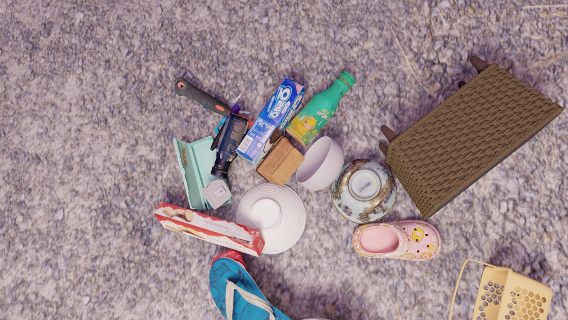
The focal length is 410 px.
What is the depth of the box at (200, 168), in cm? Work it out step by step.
Edges: (193, 141), (207, 209)
Physical size ~ 17.5 cm
Size in the image = sqrt((207 - 193)**2 + (209 - 141)**2) = 69 px
Depth = focal length * physical size / size in the image = 410 * 17.5 / 69 = 104.0 cm
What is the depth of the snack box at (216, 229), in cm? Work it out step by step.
Edges: (154, 211), (264, 246)
Physical size ~ 27.2 cm
Size in the image = sqrt((264 - 154)**2 + (246 - 211)**2) = 115 px
Depth = focal length * physical size / size in the image = 410 * 27.2 / 115 = 97.0 cm
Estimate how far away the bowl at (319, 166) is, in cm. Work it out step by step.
Edges: (336, 141), (306, 188)
Physical size ~ 13.2 cm
Size in the image = sqrt((336 - 306)**2 + (188 - 141)**2) = 56 px
Depth = focal length * physical size / size in the image = 410 * 13.2 / 56 = 96.6 cm
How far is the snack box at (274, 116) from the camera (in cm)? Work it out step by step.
Edges: (297, 83), (246, 160)
Physical size ~ 22.8 cm
Size in the image = sqrt((297 - 246)**2 + (160 - 83)**2) = 92 px
Depth = focal length * physical size / size in the image = 410 * 22.8 / 92 = 101.6 cm
